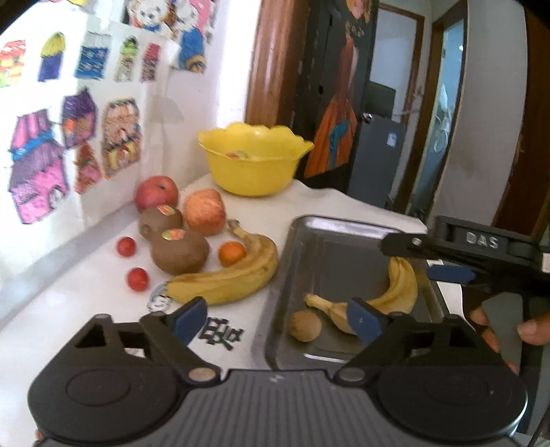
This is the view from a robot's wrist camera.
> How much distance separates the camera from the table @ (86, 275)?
234 mm.
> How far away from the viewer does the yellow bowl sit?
400 mm.
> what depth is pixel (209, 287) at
228 mm.
